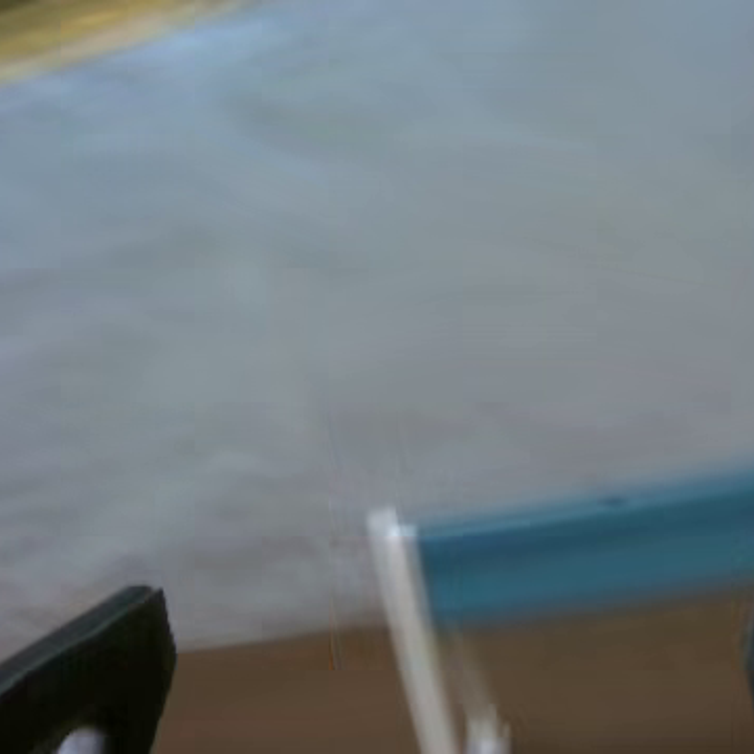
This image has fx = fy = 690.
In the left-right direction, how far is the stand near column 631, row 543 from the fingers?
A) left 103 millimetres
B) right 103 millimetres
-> B)
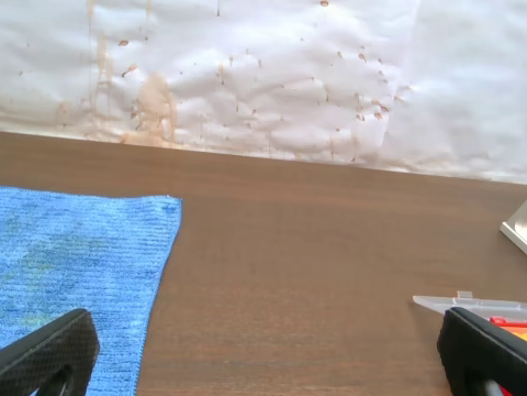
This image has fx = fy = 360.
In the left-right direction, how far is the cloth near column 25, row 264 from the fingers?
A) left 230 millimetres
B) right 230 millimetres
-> A)
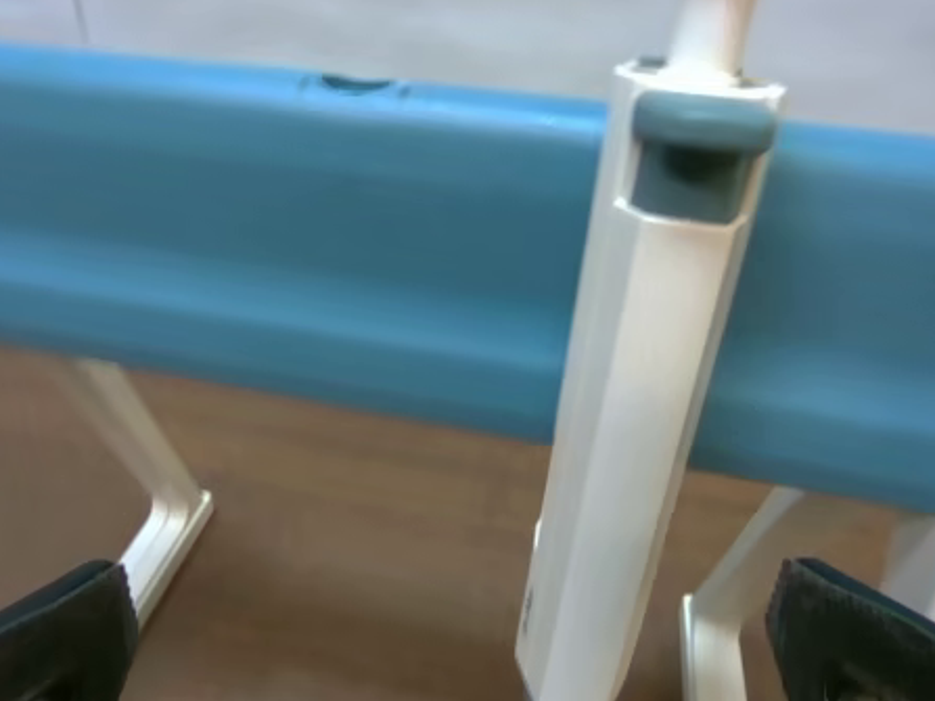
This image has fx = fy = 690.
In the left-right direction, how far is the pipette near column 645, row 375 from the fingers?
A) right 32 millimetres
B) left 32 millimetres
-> A)
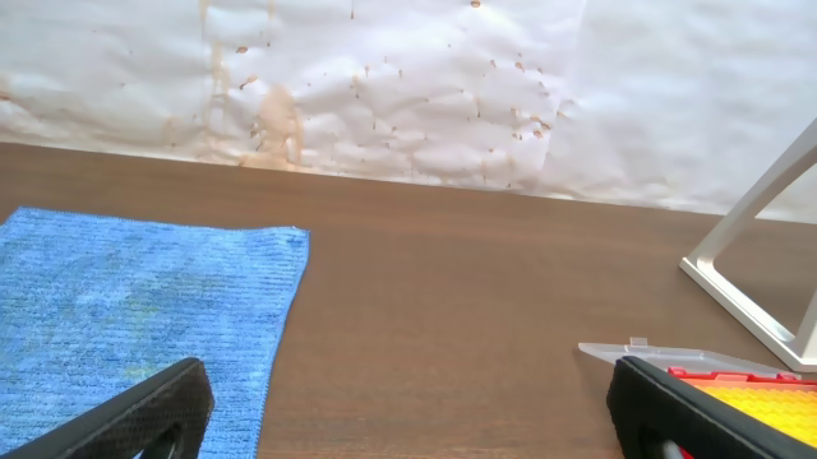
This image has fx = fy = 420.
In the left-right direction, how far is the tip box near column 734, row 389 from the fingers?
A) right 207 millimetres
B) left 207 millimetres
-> A)
